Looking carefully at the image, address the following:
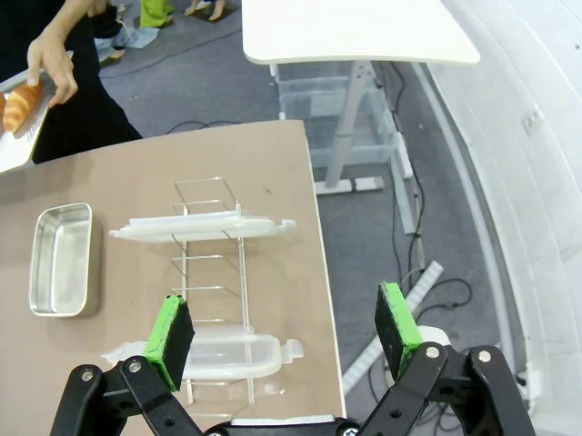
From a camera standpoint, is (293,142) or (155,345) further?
(293,142)

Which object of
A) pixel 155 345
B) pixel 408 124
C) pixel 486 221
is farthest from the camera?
pixel 408 124

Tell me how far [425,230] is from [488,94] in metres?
0.724

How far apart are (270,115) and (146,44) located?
3.689 ft

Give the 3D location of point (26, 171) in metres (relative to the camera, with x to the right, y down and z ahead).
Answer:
(-0.582, -0.117, 0.555)

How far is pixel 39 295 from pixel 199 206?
1.070 feet

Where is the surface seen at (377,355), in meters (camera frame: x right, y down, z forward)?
(0.366, 0.555, 1.288)

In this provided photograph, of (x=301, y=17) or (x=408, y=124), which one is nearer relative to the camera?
(x=301, y=17)

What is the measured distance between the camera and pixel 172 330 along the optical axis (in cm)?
11.0

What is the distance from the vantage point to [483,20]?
1.123 m

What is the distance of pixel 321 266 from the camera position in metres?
0.479

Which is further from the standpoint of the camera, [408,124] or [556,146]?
[408,124]

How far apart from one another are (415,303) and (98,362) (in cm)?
125.2

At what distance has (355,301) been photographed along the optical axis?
1.371m

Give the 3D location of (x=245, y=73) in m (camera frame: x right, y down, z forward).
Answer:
(-0.264, -0.885, 1.790)

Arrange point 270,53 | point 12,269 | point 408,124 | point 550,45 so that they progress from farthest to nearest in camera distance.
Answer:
point 408,124 → point 550,45 → point 270,53 → point 12,269

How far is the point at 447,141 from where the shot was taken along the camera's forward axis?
5.416 feet

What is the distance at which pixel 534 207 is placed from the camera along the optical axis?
109.1 cm

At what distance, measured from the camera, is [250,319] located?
0.452 m

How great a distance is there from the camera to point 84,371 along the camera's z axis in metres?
0.079

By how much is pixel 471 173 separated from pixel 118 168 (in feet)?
5.302

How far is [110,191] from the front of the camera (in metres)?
0.533

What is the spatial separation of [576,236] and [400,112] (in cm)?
117.7
